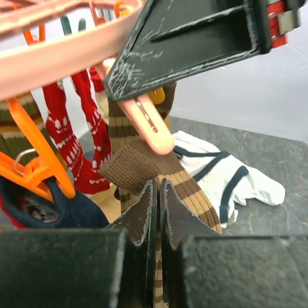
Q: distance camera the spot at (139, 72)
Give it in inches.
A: 5.4 inches.
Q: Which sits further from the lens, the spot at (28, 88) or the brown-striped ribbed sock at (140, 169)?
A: The brown-striped ribbed sock at (140, 169).
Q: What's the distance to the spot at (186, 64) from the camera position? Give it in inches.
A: 5.4 inches.
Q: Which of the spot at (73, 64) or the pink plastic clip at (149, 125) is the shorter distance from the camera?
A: The spot at (73, 64).
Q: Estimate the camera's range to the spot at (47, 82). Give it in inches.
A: 4.4 inches.
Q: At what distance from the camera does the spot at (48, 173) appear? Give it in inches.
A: 5.2 inches.
